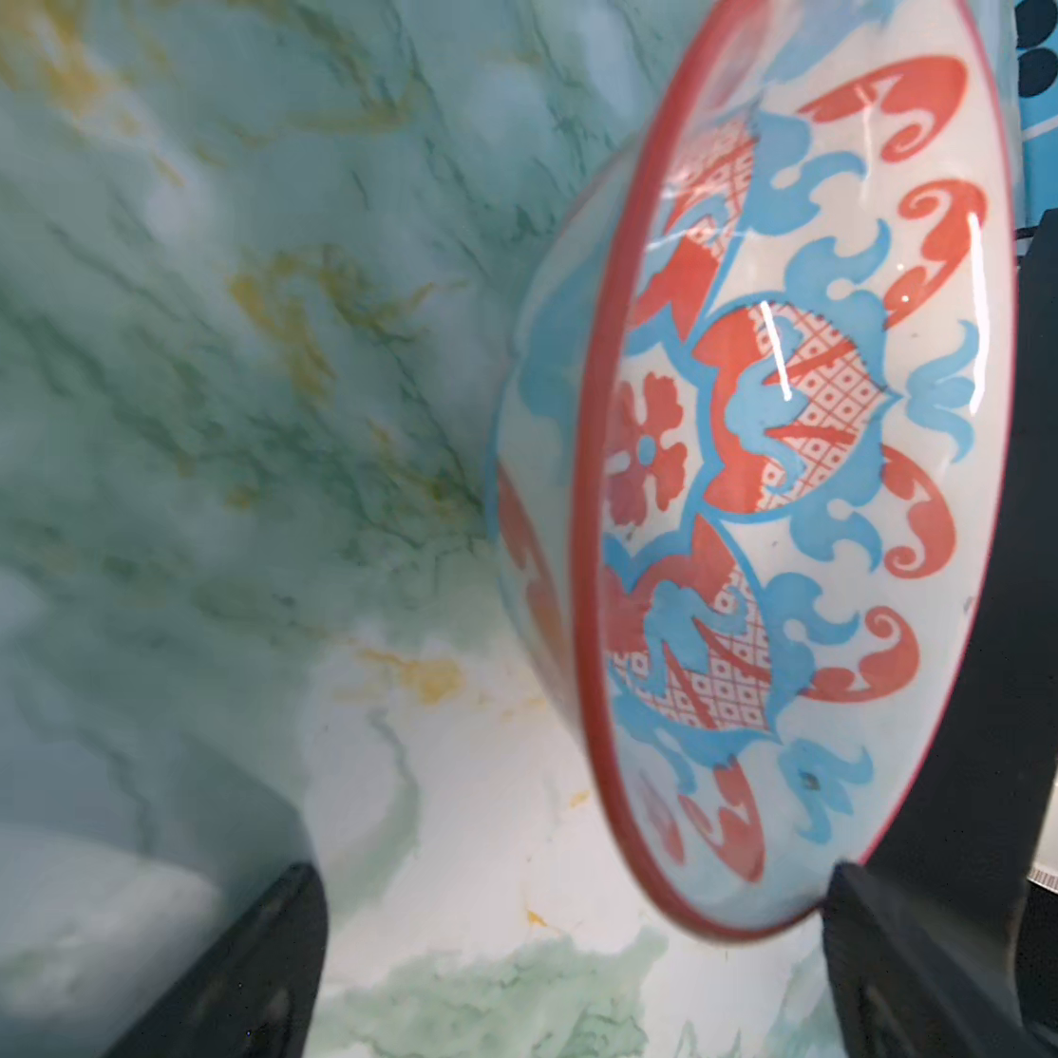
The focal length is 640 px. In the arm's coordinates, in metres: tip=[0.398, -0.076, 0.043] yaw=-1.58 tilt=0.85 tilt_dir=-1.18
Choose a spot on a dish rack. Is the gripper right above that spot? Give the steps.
Dish rack: pixel (996, 963)
Spot straight below the gripper: (444, 816)
Offset right in the image ≈ 0.085 m
Offset up in the image ≈ -0.039 m
Image right, in the arm's axes = (cos(yaw), sin(yaw)) = (cos(-1.58), sin(-1.58)) = (-0.009, -1.000)
Image up, in the arm's axes = (-sin(yaw), cos(yaw)) = (1.000, -0.009)
Move = offset right × image right + offset up × image up = 0.085 × (-0.009, -1.000) + (-0.039) × (1.000, -0.009) = (-0.040, -0.085) m
Target = tip + move = (0.398, -0.076) + (-0.040, -0.085) = (0.358, -0.161) m
Distance to move = √((-0.040)² + (-0.085)²) = 0.094 m
Lined up (within 0.02 m)? 0.094 ≥ 0.02, so no
